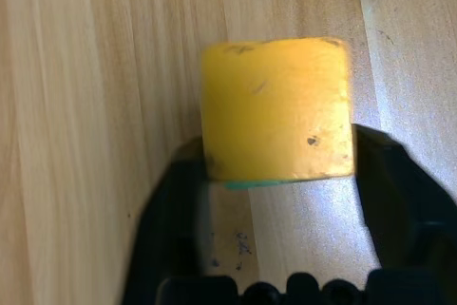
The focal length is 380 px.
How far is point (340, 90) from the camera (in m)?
0.108
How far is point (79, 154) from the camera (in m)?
0.233
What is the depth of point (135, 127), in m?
0.232
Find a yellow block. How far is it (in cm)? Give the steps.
Pixel: (276, 95)
Edges: (273, 40), (279, 180)
Size in the image = sqrt((279 - 273)**2 + (180 - 40)**2) = 140 px
Actual size ~ 4.0 cm
Depth = focal length * actual size / size in the image = 380 * 4.0 / 140 = 10.9 cm
